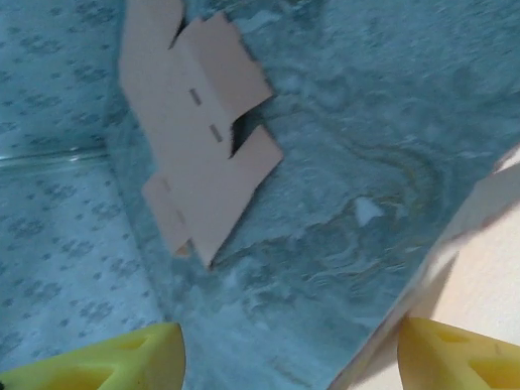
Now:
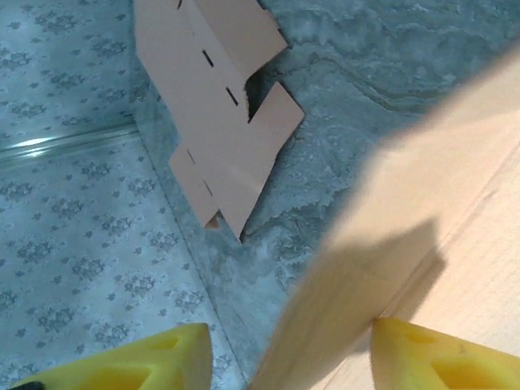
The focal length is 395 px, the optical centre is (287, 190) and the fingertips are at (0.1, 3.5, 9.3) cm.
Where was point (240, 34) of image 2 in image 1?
[230, 80]
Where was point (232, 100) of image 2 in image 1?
[216, 136]
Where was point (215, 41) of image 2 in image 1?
[204, 83]
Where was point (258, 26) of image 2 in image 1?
[247, 75]
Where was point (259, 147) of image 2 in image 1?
[238, 181]
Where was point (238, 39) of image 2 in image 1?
[228, 84]
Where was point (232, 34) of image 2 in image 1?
[222, 79]
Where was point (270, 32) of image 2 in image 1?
[258, 81]
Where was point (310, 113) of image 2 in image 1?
[289, 155]
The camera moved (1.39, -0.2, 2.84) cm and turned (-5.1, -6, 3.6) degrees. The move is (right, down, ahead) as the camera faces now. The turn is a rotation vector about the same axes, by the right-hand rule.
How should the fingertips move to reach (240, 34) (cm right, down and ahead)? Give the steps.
Match in image 1: (230, 80)
Lens distortion: small
Corrected for the turn = (230, 80) rotated by (5.1, 6, -3.6) degrees = (263, 45)
Shift in x = 263 - 240 = 23 px
Pixels from centre = 263 - 287 = -24 px
Depth = (focal length * move right - pixels from centre * move ahead) / shift = (395 * 1.39 - (-24) * 2.84) / 23 = (549.05 - (-68.16)) / 23 = 617.21 / 23 = 26.8 cm
Right of the camera = (x - centre x) * depth / focal length = (240 - 287) * 26.8 / 395 = -3.2 cm
Down from the camera = (y - centre y) * depth / focal length = (34 - 190) * 26.8 / 395 = -10.6 cm
From the fingertips = (right, down, depth) - fingertips = (-3.2, -10.6, 26.8) - (0.1, 3.5, 9.3) = (-3.3, -14.1, 17.5) cm
Is that point where the fingertips would close? no
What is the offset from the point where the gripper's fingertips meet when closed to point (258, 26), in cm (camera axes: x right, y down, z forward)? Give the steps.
Match in image 1: (247, 75)
Lens distortion: small
Corrected for the turn = (247, 75) rotated by (5.1, 6, -3.6) degrees = (279, 38)
Shift in x = 279 - 258 = 21 px
Pixels from centre = 279 - 287 = -8 px
Depth = (focal length * move right - pixels from centre * move ahead) / shift = (395 * 1.39 - (-8) * 2.84) / 21 = (549.05 - (-22.72)) / 21 = 571.77 / 21 = 27.2 cm
Right of the camera = (x - centre x) * depth / focal length = (258 - 287) * 27.2 / 395 = -2.0 cm
Down from the camera = (y - centre y) * depth / focal length = (26 - 190) * 27.2 / 395 = -11.3 cm
From the fingertips = (right, down, depth) - fingertips = (-2.0, -11.3, 27.2) - (0.1, 3.5, 9.3) = (-2.1, -14.8, 17.9) cm
Is that point where the fingertips would close? no
